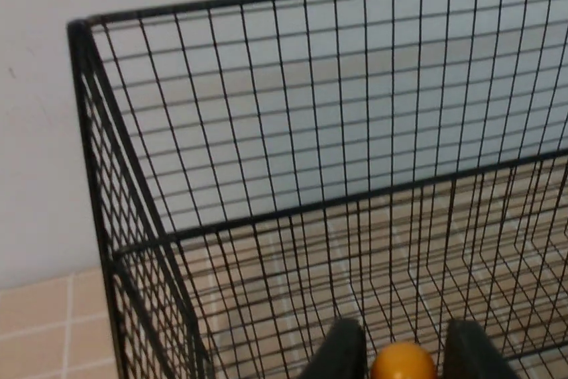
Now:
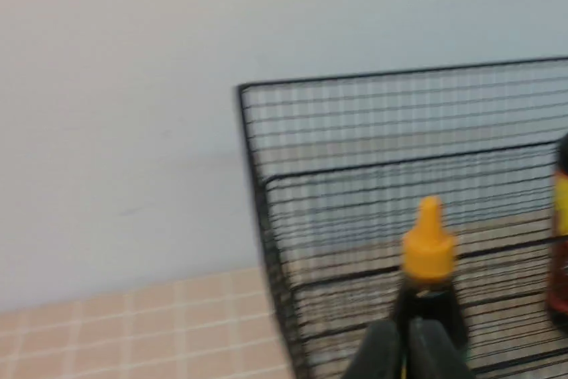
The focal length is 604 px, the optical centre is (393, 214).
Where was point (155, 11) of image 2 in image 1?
out of view
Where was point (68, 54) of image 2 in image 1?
out of view
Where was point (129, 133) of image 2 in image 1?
out of view
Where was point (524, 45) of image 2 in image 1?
out of view
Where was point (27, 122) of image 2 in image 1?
out of view
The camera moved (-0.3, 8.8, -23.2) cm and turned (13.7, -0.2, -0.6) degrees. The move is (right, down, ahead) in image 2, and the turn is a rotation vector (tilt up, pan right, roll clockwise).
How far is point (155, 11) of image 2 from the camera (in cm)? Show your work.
Same point in image 1: out of view, so can't triangulate
Depth: about 52.7 cm
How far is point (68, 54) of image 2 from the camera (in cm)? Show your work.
Same point in image 1: out of view, so can't triangulate
Depth: about 51.8 cm
